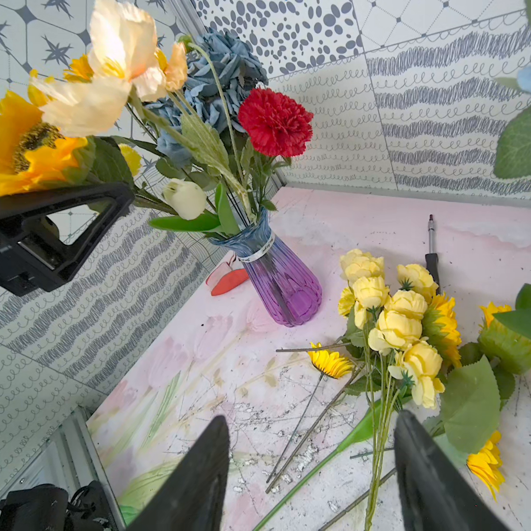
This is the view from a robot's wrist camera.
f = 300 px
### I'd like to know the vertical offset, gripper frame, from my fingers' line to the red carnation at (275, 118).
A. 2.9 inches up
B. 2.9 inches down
A.

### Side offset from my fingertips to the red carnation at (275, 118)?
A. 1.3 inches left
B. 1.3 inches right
A.

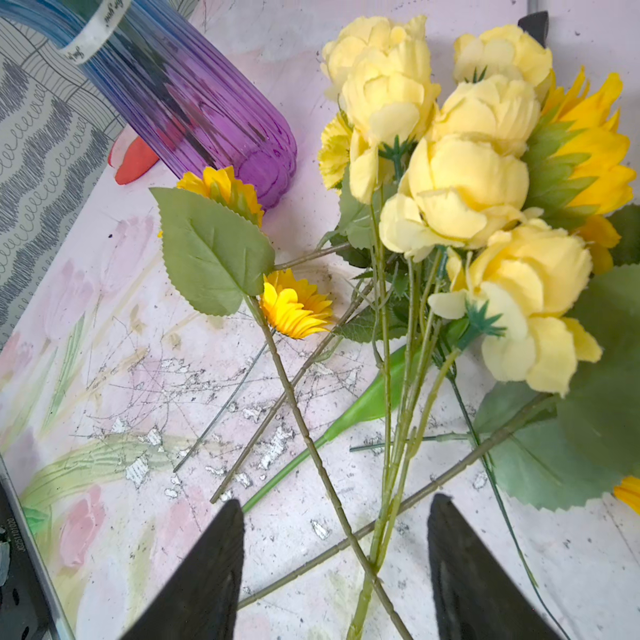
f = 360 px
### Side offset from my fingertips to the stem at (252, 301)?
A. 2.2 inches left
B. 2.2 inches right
A.

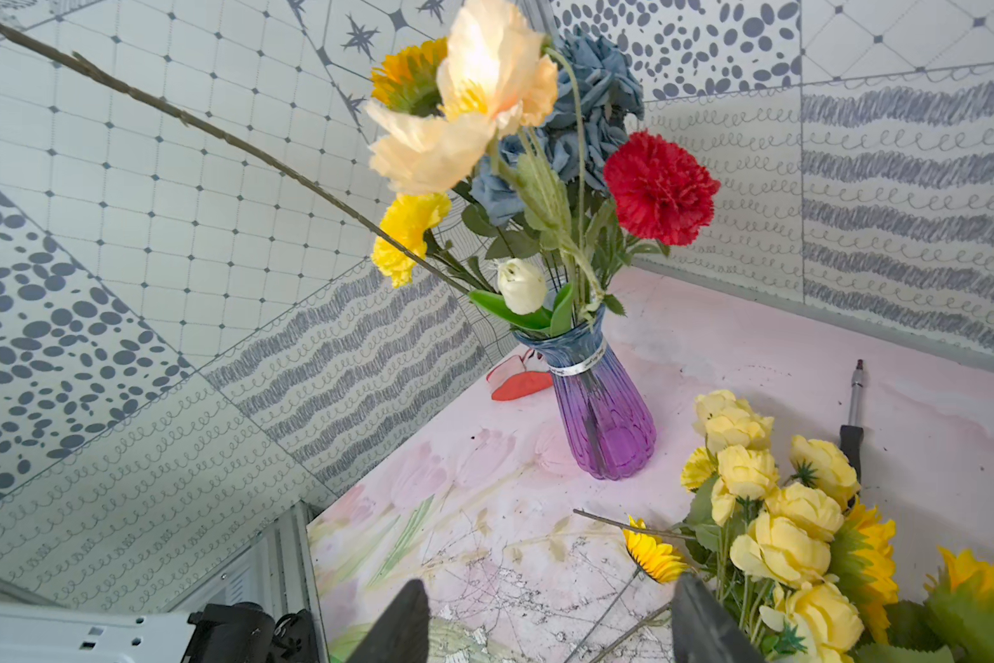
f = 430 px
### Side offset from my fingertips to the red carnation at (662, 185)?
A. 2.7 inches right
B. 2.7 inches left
A.

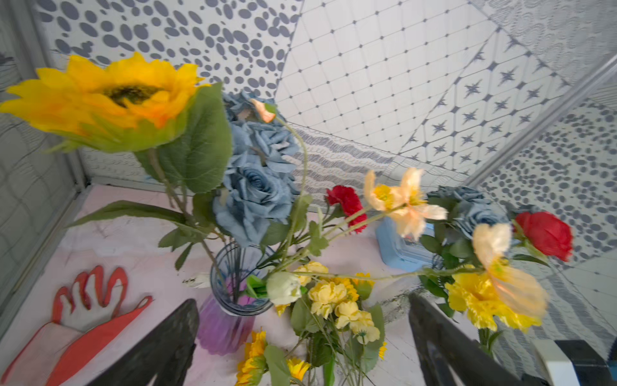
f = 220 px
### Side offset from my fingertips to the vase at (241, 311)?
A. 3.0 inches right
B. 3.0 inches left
B.

